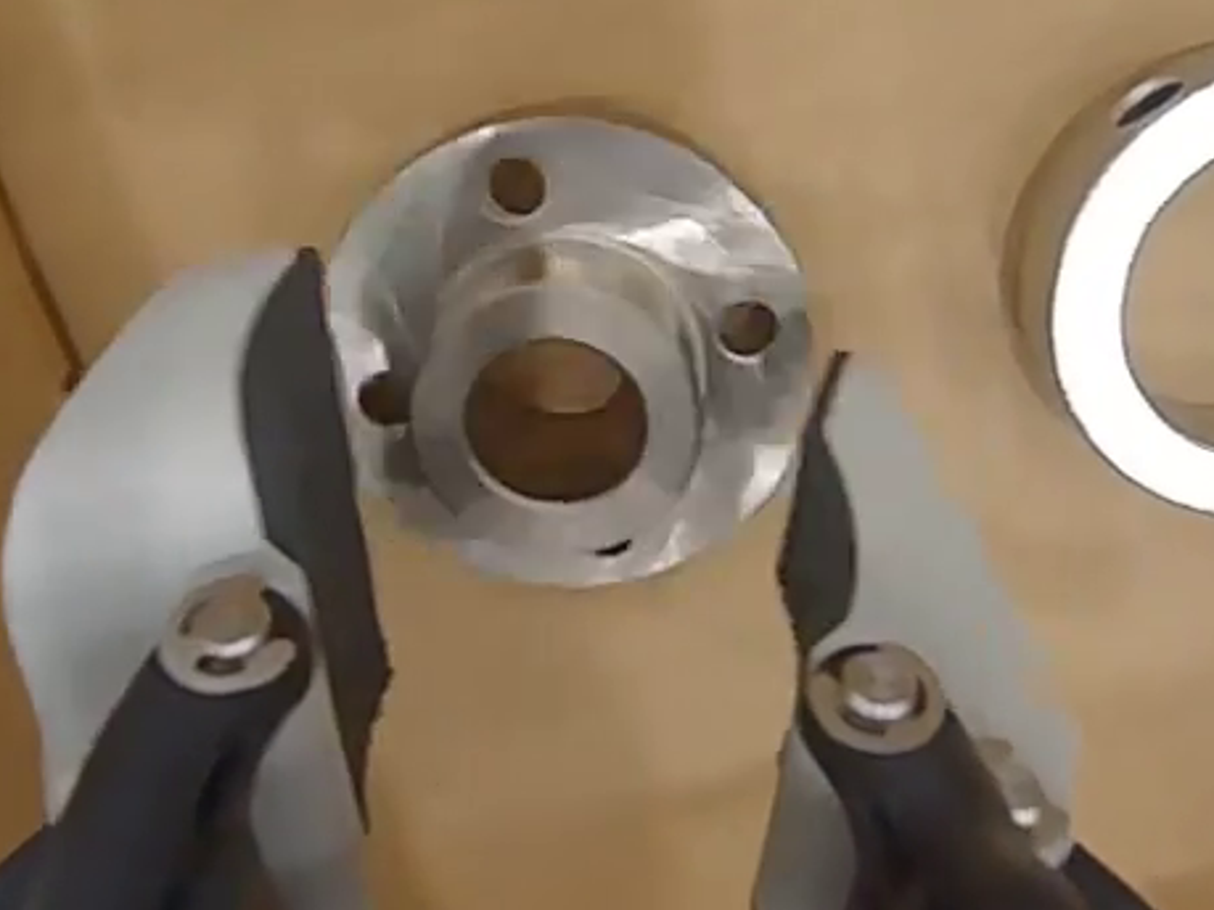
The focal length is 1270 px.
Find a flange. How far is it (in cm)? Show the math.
Position in the image: (575, 345)
Endpoints: (530, 117), (621, 579)
Span in the image = √((621 − 530)² + (579 − 117)²) = 471 px
True span ≈ 5.2 cm
Distance = focal length × true span / span in the image = 1270 × 5.2 / 471 = 14.0 cm
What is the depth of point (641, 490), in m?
0.139
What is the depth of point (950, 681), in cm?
9.3
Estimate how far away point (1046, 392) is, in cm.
14.1
